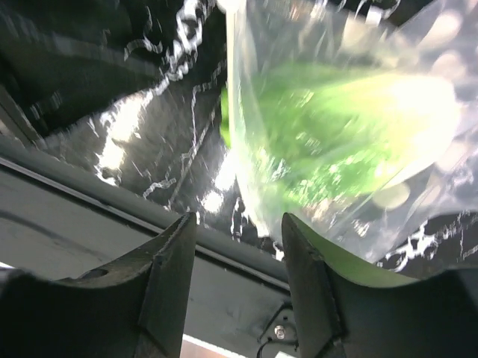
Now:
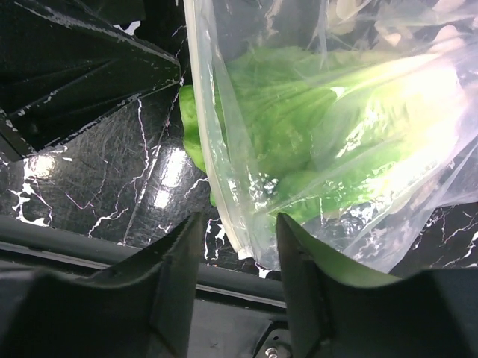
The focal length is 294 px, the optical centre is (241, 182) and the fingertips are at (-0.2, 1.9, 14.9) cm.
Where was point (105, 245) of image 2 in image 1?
[154, 209]
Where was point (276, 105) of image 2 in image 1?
[292, 106]
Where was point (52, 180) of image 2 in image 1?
[124, 149]
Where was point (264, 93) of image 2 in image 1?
[285, 96]
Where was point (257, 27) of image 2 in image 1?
[290, 46]
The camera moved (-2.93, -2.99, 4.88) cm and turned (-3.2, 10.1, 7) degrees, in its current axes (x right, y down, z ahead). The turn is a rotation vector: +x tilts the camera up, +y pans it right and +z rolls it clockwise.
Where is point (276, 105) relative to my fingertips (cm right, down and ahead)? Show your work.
In image 1: (292, 106)
Lens distortion: small
Corrected for the turn = (292, 106) rotated by (3.2, -10.1, -7) degrees = (230, 87)
Disparity in x = 230 - 276 = -46 px
Pixels from centre = 230 - 241 = -11 px
Depth = (focal length × move right - pixels from centre × move ahead) / disparity = (294 × (-2.93) - (-11) × 4.88) / (-46) = (-861.42 - (-53.68)) / (-46) = -807.74 / (-46) = 17.6 cm
Right of the camera = (x - centre x) × depth / focal length = (276 - 241) × 17.6 / 294 = 2.1 cm
Down from the camera = (y - centre y) × depth / focal length = (105 - 182) × 17.6 / 294 = -4.6 cm
From the fingertips = (right, down, depth) - fingertips = (2.1, -4.6, 17.6) - (-0.2, 1.9, 14.9) = (2.3, -6.5, 2.7) cm
If I closed now, would that point be between the fingertips? no
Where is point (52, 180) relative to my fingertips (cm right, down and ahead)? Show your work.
In image 1: (124, 149)
Lens distortion: small
Corrected for the turn = (124, 149) rotated by (3.2, -10.1, -7) degrees = (53, 148)
Disparity in y = 148 - 180 = -32 px
Pixels from centre = 148 - 182 = -34 px
Depth = (focal length × move down - pixels from centre × move ahead) / disparity = (294 × (-2.99) - (-34) × 4.88) / (-32) = (-879.06 - (-165.92)) / (-32) = -713.14 / (-32) = 22.3 cm
Right of the camera ≈ -14.6 cm
Down from the camera ≈ -0.2 cm
From the fingertips = (right, down, depth) - fingertips = (-14.6, -0.2, 22.3) - (-0.2, 1.9, 14.9) = (-14.4, -2.1, 7.4) cm
If I closed now, would that point be between the fingertips? no
